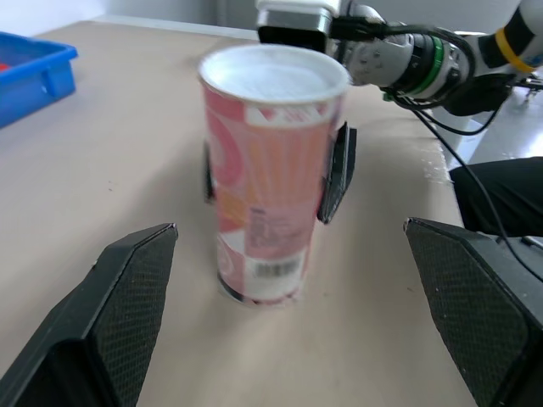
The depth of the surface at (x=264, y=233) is 17.4 centimeters.
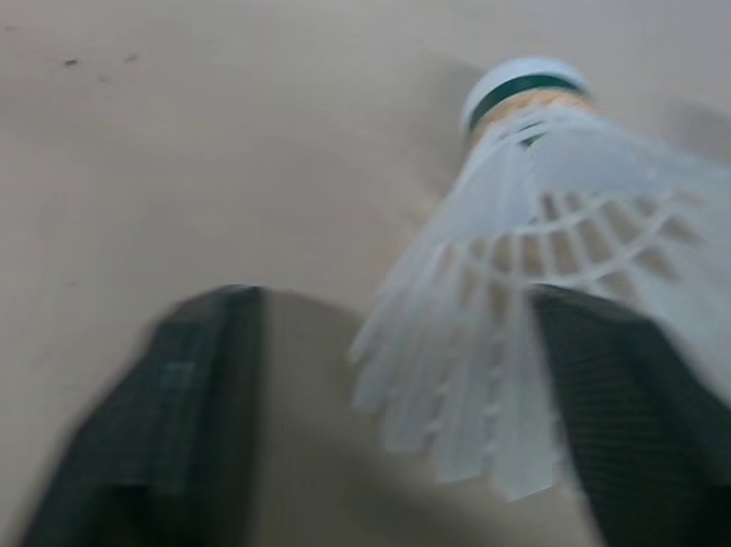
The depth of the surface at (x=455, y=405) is 10.3 centimeters.
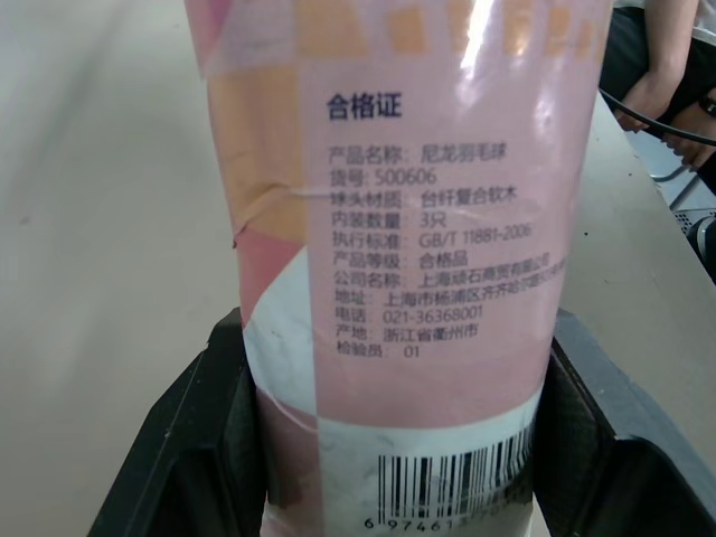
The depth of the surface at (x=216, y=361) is 6.7 centimeters.
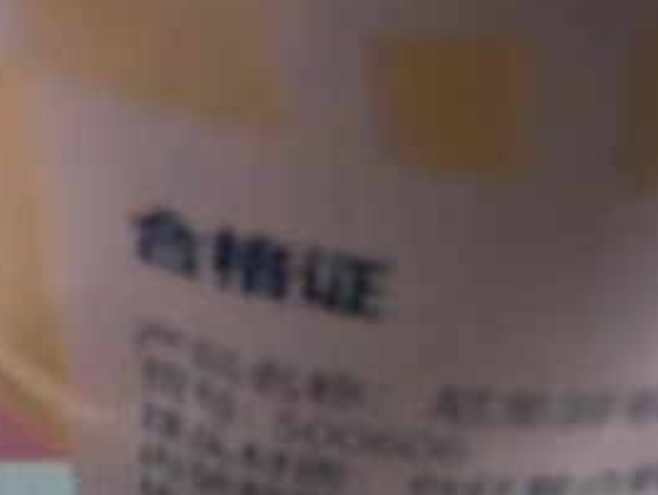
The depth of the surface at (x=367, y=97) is 4.2 centimeters.
